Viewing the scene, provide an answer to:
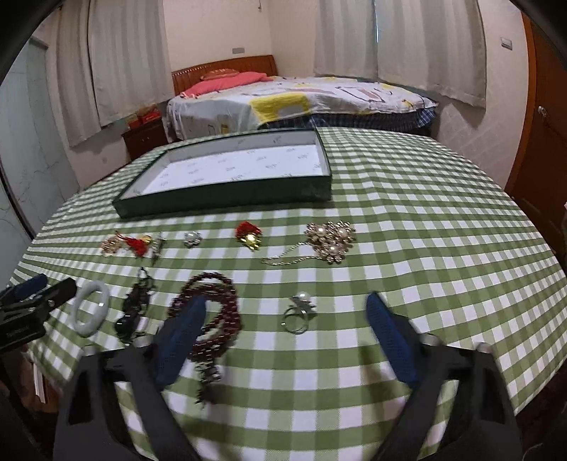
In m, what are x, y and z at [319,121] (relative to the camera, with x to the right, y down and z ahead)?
(0.121, -0.426, 0.718)

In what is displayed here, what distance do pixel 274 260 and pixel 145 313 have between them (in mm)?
133

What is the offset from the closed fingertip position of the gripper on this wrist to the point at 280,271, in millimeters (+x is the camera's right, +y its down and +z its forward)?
(-7, -7, 58)

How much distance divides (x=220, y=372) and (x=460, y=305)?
19.8 centimetres

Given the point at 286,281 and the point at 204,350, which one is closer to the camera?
the point at 204,350

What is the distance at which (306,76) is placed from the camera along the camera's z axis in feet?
6.667

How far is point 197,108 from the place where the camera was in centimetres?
101.0

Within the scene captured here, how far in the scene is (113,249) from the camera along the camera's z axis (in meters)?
0.225

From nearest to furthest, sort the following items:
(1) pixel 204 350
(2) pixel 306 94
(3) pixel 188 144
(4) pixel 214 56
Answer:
(1) pixel 204 350 → (3) pixel 188 144 → (2) pixel 306 94 → (4) pixel 214 56

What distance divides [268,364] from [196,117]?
1.295 metres

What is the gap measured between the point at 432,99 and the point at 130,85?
111.63 inches

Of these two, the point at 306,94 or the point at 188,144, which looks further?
the point at 306,94

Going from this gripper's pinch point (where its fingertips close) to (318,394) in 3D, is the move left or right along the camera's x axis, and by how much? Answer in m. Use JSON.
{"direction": "right", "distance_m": 0.019}

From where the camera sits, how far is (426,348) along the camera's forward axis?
0.061 m

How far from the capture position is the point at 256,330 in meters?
0.148

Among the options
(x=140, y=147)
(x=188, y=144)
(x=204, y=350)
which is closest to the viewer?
(x=204, y=350)

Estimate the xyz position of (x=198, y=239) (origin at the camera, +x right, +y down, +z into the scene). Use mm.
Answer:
(-95, 3, 224)

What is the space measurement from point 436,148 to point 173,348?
0.616 metres

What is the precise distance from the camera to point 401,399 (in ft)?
0.313

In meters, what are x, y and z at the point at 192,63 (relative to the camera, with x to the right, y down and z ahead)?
(-1.115, -2.053, 1.763)

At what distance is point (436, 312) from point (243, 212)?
0.226 meters

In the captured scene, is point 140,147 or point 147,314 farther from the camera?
point 140,147

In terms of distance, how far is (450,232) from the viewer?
200 mm

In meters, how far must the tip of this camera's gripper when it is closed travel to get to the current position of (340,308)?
0.050

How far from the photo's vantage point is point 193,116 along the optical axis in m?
1.085

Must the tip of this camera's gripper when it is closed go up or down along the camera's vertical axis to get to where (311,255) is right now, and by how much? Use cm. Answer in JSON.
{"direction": "up", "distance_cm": 2.0}

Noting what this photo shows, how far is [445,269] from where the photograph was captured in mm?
165
